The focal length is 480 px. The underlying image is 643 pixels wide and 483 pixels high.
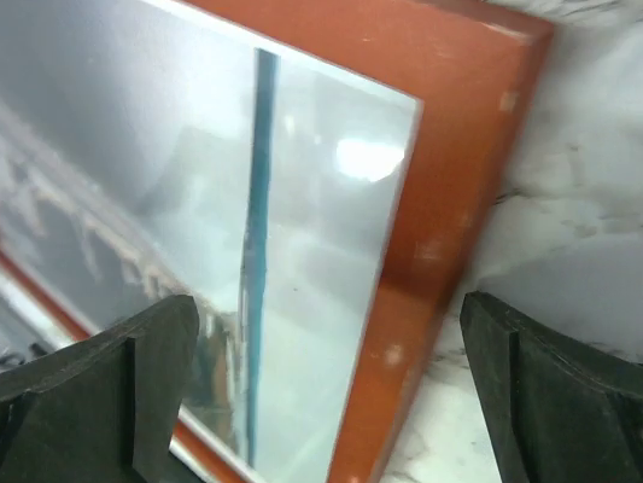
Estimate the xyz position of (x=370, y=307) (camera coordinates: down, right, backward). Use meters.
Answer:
(0.022, 0.017, -0.157)

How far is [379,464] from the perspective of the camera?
20.1 cm

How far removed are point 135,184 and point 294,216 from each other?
0.359ft

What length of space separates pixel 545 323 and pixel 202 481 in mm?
399

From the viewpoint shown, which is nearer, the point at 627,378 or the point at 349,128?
the point at 627,378

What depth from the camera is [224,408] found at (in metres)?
0.297

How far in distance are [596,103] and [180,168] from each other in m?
0.167

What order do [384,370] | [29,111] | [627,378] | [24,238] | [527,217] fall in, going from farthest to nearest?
[24,238] > [29,111] > [384,370] > [527,217] > [627,378]

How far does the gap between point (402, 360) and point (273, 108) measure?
96mm

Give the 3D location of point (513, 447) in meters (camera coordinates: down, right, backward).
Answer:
(0.047, 0.044, -0.106)

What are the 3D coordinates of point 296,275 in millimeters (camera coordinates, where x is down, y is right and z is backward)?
(14, -10, -194)

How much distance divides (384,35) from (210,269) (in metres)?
0.155

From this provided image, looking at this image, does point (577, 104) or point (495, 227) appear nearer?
point (577, 104)

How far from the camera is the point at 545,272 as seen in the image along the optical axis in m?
0.128

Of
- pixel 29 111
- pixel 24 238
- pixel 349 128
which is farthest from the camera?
pixel 24 238

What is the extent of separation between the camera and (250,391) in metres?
0.265

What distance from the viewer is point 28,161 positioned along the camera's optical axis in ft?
1.075

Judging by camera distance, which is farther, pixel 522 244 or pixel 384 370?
pixel 384 370

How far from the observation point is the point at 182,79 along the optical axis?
0.609 ft

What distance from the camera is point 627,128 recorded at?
10.1 centimetres

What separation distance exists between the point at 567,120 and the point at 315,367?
0.149m

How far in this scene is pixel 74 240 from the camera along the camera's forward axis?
0.339 m

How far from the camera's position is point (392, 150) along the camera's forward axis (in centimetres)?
13.8
